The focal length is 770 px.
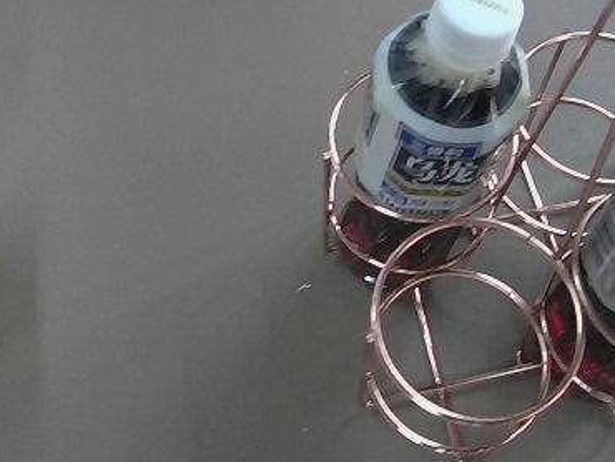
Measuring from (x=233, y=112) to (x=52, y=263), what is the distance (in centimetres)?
14.0

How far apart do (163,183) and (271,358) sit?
0.415ft

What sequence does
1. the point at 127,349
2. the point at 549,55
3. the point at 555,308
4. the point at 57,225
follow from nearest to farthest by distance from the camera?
the point at 555,308, the point at 127,349, the point at 57,225, the point at 549,55

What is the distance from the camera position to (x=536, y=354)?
41.6 centimetres

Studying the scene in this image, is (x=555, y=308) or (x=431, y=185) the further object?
(x=555, y=308)

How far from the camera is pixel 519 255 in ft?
1.458

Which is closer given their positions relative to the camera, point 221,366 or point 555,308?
point 555,308

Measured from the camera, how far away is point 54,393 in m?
0.417

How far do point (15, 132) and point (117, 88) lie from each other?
0.214ft

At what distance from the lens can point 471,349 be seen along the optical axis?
0.421 m

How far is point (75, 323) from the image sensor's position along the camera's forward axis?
1.422ft

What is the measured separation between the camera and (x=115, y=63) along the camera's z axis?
50.9 cm

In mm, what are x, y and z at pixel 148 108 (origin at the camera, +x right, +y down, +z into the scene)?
(-99, -77, 493)

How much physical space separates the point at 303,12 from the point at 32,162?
0.200m

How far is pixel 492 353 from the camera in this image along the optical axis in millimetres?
419

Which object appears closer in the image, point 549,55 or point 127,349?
point 127,349

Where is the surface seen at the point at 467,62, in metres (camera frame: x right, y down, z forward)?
(0.054, -0.057, 0.257)

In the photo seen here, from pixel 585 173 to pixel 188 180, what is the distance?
0.798 feet

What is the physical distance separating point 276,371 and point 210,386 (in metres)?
0.035

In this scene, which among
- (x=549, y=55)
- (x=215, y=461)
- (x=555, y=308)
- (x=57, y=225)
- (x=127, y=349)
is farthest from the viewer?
(x=549, y=55)

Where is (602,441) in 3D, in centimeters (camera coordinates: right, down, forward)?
(15.4, 11.0, 39.7)

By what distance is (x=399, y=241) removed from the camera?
0.360m

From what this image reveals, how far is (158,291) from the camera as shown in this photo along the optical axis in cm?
44.1
